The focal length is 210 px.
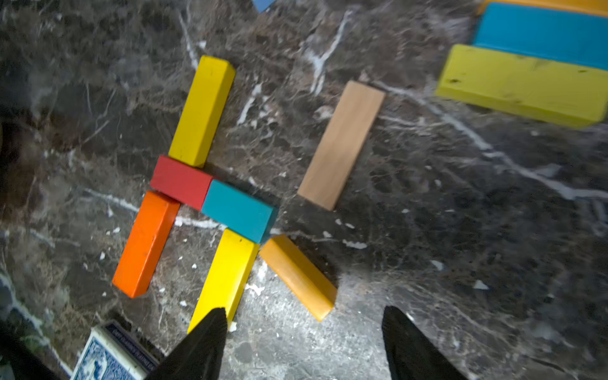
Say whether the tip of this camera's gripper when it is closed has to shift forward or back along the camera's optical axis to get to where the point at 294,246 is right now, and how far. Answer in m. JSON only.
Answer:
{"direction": "forward", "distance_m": 0.073}

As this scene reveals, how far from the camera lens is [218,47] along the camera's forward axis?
208 mm

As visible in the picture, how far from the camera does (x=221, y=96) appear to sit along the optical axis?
193mm

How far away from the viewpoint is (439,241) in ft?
0.50

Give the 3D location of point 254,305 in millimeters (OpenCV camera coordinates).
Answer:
(-39, 88, 181)

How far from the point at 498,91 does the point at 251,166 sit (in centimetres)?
18.4

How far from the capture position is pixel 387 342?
89 mm

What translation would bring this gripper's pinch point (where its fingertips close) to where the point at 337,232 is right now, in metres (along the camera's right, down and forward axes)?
(0.028, -0.023, 0.075)

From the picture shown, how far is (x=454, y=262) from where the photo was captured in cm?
15.0

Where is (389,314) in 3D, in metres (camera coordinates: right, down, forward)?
(0.037, 0.046, 0.088)

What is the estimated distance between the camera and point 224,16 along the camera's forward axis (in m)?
0.21

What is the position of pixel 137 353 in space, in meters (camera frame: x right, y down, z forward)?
(-0.150, 0.135, 0.195)

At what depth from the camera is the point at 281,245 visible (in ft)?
0.51

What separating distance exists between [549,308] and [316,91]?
21.3cm

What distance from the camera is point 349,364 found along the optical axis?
161mm

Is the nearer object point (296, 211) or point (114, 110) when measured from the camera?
point (296, 211)

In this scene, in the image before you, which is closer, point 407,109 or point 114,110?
point 407,109

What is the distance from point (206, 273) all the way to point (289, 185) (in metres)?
0.11

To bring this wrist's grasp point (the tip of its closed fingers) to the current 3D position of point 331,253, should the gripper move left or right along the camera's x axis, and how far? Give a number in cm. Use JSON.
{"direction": "right", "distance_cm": 2.4}

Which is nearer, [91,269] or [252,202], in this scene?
[252,202]

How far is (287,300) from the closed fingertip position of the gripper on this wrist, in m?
0.09

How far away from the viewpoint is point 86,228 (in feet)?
0.76

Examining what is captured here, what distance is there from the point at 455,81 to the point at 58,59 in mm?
425

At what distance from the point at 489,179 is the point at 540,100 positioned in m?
0.05

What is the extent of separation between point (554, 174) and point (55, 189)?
46.3cm
